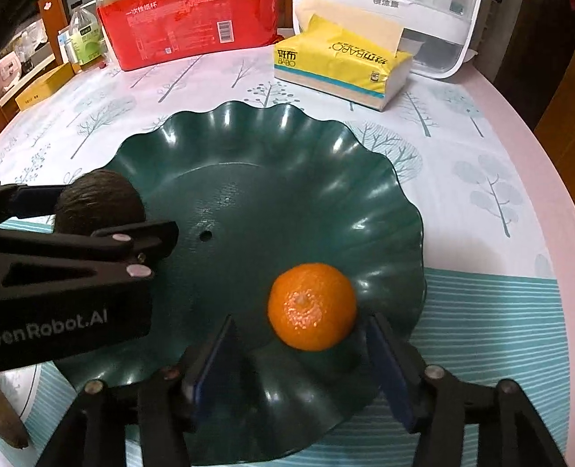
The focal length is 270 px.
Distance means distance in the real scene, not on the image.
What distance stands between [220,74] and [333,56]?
0.506 feet

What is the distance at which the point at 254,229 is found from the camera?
0.161 metres

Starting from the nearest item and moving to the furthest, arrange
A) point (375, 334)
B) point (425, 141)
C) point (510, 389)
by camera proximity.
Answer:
point (510, 389), point (375, 334), point (425, 141)

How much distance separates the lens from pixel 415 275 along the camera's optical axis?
0.123 m

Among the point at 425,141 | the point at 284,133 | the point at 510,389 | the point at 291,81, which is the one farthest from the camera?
the point at 291,81

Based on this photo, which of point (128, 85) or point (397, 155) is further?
point (128, 85)

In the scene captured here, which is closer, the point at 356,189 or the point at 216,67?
the point at 356,189

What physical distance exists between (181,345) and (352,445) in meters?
0.101

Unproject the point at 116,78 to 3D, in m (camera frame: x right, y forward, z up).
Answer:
(-0.301, 0.348, 0.274)

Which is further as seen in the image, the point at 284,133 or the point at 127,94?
the point at 127,94

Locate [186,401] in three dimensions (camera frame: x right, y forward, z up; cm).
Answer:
(-3.0, 6.5, -4.9)

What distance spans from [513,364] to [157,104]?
16.10 inches

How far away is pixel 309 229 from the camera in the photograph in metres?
0.160

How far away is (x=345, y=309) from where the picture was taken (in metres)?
0.105

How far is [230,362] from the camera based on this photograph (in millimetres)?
100

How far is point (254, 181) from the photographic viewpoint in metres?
0.183

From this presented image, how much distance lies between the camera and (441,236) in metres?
0.164

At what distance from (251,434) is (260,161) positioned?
170 millimetres

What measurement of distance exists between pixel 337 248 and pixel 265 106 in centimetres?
17.2

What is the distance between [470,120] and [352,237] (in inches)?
9.71

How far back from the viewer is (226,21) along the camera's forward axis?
30.7 centimetres

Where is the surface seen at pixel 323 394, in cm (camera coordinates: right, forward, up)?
(1.5, 10.0, -6.8)

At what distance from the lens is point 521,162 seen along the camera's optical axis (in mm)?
215
